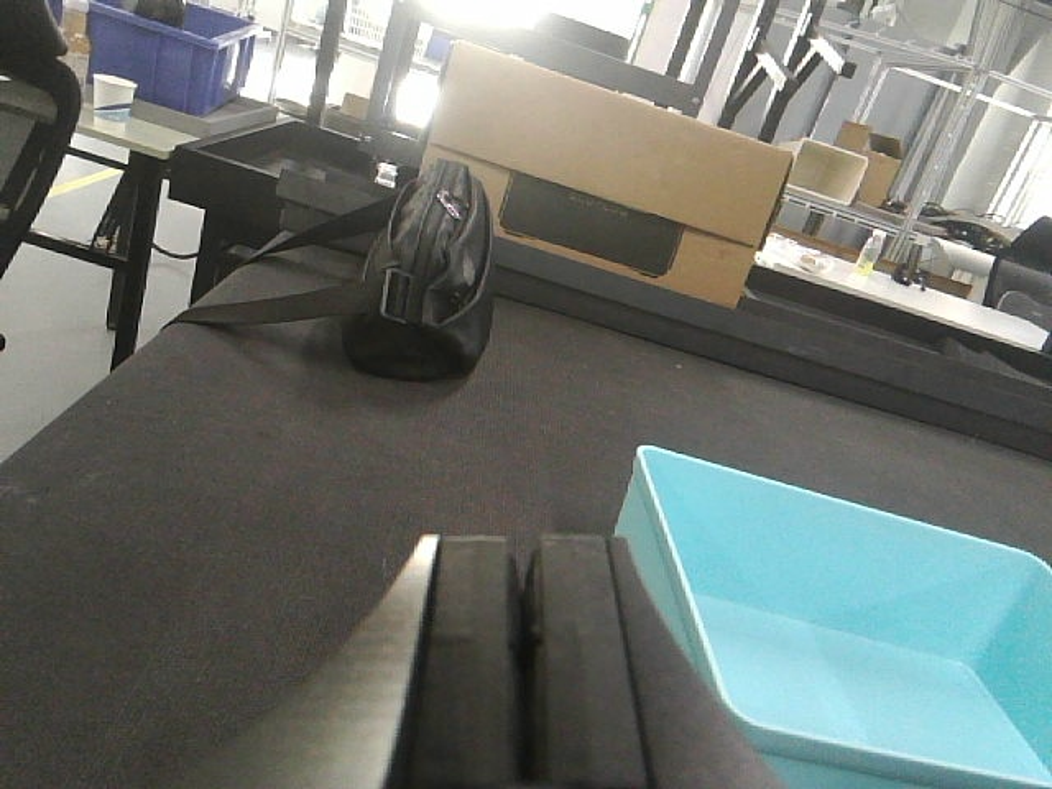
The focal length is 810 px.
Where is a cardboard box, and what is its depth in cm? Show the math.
Position in the image: (612, 181)
Endpoints: (432, 121), (765, 235)
Size in the image = √((765 - 432)² + (235 - 121)²) = 352 px
Real size ≈ 45.0 cm
Distance = focal length · real size / size in the image = 810 · 45.0 / 352 = 103.6 cm
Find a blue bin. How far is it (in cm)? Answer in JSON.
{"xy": [872, 641], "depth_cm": 58.8}
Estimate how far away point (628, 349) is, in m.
1.033
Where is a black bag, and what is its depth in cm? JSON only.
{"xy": [418, 311], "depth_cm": 70.5}
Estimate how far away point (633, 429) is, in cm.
81.1
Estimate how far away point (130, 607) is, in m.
0.419
